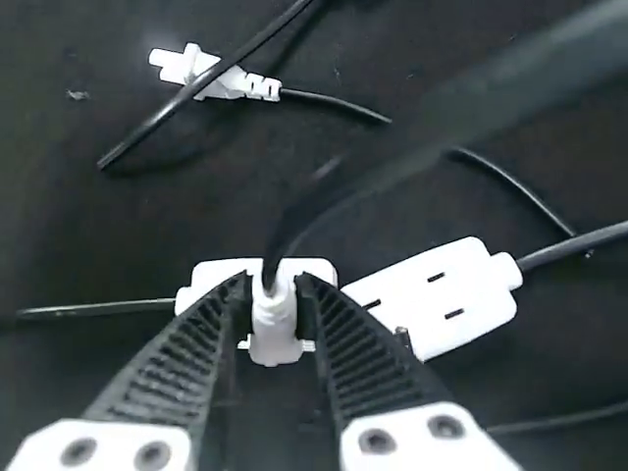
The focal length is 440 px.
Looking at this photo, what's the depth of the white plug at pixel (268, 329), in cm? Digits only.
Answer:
12.2
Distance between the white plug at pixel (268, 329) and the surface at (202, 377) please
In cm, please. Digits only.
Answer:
3.4
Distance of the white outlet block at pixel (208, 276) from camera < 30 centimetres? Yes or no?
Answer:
Yes
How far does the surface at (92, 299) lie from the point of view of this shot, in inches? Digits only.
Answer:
7.0
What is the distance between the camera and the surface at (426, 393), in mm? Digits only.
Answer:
86
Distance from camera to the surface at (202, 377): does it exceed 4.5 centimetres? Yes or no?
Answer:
Yes
